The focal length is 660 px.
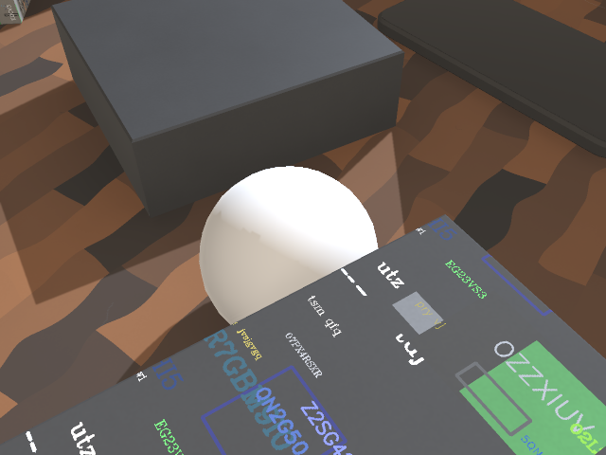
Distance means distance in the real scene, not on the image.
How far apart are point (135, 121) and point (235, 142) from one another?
0.127ft

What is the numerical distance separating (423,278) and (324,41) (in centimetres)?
18.0

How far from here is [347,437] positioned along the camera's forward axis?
0.098m

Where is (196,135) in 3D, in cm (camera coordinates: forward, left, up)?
(24.4, 4.0, 3.4)

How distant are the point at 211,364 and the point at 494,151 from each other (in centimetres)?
21.4

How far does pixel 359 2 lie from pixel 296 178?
21.8 centimetres

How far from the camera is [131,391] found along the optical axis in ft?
0.337

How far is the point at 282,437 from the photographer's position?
0.098 meters

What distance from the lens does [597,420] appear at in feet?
0.325

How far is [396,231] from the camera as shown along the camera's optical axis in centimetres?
25.6

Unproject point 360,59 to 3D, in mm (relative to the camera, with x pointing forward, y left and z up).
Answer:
(266, -23, 68)

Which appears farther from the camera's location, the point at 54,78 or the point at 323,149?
the point at 54,78

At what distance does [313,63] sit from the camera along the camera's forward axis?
26.4 centimetres

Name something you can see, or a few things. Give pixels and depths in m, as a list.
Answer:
- ball (279,238): 0.182 m

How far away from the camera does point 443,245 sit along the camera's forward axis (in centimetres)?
12.3

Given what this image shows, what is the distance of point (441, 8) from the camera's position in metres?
0.356

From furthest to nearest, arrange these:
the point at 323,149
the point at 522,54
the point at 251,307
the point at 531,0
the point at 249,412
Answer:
the point at 531,0, the point at 522,54, the point at 323,149, the point at 251,307, the point at 249,412

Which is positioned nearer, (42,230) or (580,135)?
(42,230)
